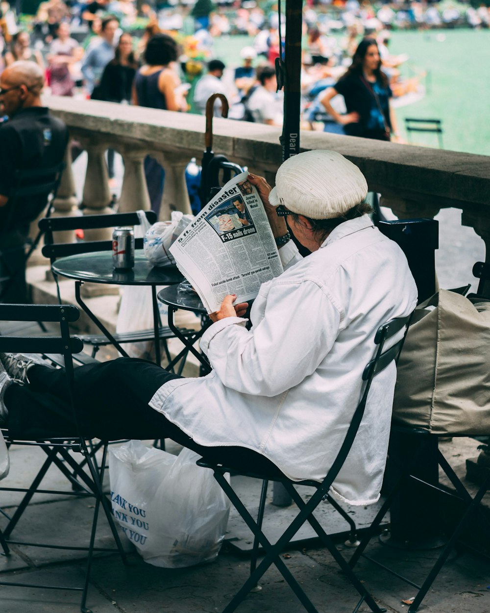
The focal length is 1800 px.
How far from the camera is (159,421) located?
533 centimetres

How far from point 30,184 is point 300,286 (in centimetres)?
656

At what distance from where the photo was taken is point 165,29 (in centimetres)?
7594

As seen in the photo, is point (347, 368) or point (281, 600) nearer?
point (347, 368)

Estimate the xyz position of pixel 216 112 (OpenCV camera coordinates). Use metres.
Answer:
(-0.32, -2.20, 20.41)

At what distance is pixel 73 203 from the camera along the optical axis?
43.4ft

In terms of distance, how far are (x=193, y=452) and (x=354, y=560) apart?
651mm

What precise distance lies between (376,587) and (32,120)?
19.0 feet

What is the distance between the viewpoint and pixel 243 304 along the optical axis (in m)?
5.48

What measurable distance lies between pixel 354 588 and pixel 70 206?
25.4 ft

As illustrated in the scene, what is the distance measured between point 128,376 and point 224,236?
52 centimetres

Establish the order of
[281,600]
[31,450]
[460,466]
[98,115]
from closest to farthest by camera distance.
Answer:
[281,600] → [460,466] → [31,450] → [98,115]

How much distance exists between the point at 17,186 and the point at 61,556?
4.85 meters

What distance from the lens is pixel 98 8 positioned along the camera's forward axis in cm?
4941

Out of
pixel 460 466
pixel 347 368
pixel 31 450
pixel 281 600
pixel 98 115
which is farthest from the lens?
pixel 98 115

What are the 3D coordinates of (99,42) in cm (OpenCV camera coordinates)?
(-200, -363, 2481)

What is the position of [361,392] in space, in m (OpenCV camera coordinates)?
(0.32, 0.23, 4.86)

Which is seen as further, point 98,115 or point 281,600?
point 98,115

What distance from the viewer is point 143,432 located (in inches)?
221

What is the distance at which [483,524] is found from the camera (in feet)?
19.7

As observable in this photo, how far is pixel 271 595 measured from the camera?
18.9 ft

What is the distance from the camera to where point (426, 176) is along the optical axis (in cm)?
667

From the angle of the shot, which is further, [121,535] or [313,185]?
[121,535]
